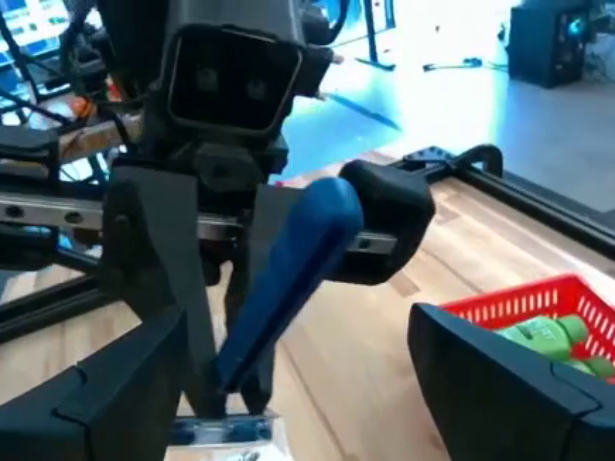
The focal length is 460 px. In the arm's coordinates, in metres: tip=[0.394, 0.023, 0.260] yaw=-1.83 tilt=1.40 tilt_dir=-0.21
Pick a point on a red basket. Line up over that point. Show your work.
Red basket: at (550, 327)
Spot straight below the gripper: (310, 330)
Offset right in the image: about 0.160 m
Offset up in the image: about 0.198 m
Image right, in the arm's axes = (cos(yaw), sin(yaw)) = (cos(-1.83), sin(-1.83)) = (-0.256, -0.967)
Image up, in the arm's axes = (-sin(yaw), cos(yaw)) = (0.967, -0.256)
Move = offset right * image right + offset up * image up = 0.160 * (-0.256, -0.967) + 0.198 * (0.967, -0.256) = (0.151, -0.205) m
Target = tip + move = (0.394, 0.023) + (0.151, -0.205) = (0.545, -0.182) m
Length of the move = sqrt(0.151^2 + (-0.205)^2) = 0.255 m
Already lined up (within 0.02 m)? 0.255 >= 0.02, so no
